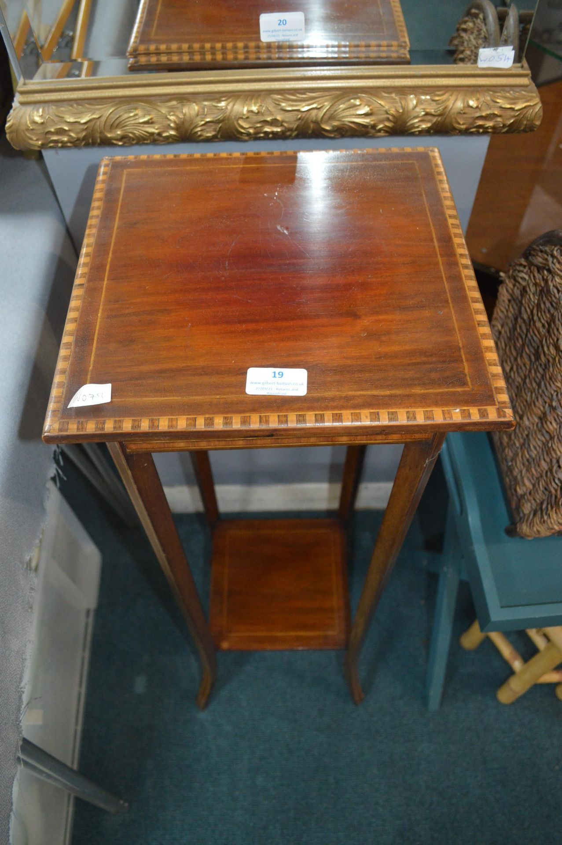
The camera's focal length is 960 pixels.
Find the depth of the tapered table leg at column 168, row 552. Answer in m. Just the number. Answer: 1.380
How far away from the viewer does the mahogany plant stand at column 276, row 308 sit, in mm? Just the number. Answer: 1208
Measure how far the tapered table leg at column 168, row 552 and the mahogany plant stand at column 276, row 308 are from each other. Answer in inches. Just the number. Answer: 15.9
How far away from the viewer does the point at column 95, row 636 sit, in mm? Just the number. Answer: 1866
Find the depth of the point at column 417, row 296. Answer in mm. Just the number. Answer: 1215
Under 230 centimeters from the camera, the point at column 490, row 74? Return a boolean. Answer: true
